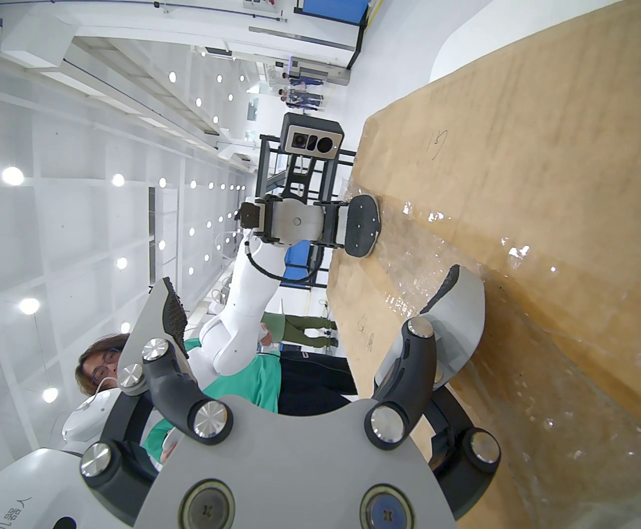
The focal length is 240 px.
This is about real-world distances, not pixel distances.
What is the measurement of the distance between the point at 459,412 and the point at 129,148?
5.38 m

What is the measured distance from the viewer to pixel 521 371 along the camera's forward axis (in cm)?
7.4

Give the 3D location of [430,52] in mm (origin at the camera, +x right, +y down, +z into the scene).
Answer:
(947, -1548, 1658)

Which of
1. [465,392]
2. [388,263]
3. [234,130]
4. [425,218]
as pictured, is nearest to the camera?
[465,392]

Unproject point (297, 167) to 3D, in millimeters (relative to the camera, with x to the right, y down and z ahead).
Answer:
(-11, -122, 320)

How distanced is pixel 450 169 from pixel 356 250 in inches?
4.89

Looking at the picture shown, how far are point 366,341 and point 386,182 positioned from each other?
0.449 feet

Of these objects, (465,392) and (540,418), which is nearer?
(540,418)

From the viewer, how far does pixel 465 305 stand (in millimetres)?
76

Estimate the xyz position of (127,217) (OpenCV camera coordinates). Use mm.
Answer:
(-3090, -728, 4148)

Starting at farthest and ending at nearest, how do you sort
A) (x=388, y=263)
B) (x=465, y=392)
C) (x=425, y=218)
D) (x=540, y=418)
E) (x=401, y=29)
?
(x=401, y=29), (x=388, y=263), (x=425, y=218), (x=465, y=392), (x=540, y=418)

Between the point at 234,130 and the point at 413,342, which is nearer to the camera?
the point at 413,342

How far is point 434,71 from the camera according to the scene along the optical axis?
16.33 inches

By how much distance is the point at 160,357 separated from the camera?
7.6 centimetres

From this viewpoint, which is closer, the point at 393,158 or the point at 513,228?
the point at 513,228

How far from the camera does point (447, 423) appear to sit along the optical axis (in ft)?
0.24

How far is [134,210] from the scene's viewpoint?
4263 millimetres

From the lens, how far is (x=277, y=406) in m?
0.82

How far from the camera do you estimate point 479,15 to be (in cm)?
29.5

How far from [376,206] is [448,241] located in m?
0.10

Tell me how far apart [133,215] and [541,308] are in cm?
528.6

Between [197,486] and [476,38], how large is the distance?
0.52 metres

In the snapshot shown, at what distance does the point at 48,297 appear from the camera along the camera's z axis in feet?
10.54
